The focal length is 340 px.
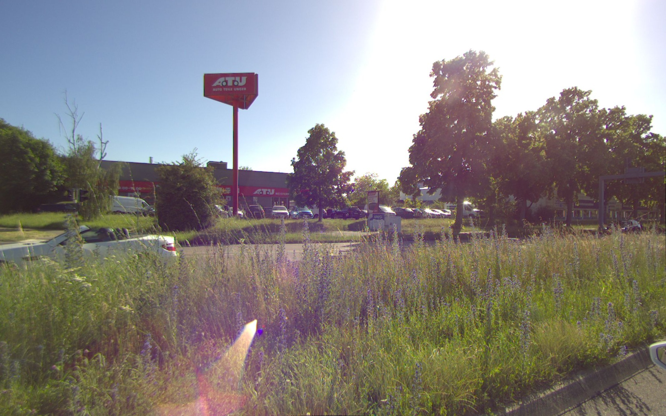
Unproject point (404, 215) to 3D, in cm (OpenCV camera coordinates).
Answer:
(820, 58, 4062)

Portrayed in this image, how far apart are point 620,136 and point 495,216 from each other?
19031 mm

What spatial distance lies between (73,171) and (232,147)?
13256mm

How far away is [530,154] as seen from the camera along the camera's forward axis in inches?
1320

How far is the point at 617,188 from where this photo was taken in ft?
148

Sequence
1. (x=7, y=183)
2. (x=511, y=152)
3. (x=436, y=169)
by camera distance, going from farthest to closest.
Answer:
(x=7, y=183) > (x=511, y=152) > (x=436, y=169)

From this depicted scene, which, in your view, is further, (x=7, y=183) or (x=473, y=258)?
(x=7, y=183)

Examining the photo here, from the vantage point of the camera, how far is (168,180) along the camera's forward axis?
2517 cm

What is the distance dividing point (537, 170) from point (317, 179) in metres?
21.4

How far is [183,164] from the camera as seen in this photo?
2765 cm

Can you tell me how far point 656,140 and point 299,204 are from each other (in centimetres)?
5614

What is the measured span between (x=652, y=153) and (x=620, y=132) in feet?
25.5

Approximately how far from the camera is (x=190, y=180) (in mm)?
26990

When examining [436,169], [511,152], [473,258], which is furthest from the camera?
[511,152]

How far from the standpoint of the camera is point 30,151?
39401mm

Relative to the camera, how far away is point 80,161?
93.9 ft

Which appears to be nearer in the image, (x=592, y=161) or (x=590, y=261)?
(x=590, y=261)

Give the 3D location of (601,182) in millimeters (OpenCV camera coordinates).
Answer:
(31596, -3161, 40544)

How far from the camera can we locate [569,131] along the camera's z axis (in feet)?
134

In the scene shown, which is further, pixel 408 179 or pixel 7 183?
pixel 7 183

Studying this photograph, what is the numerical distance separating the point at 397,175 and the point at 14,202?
4727 centimetres

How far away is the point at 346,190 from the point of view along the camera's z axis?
31565 millimetres

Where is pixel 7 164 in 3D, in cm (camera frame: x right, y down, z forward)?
(-3772, -514, 3927)
